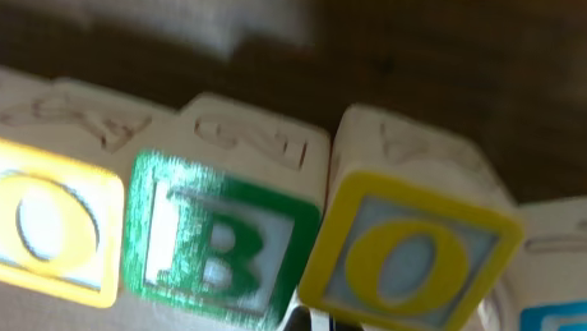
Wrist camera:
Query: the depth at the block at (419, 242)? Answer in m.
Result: Approximately 0.065 metres.
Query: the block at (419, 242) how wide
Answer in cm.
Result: Approximately 3.0 centimetres.
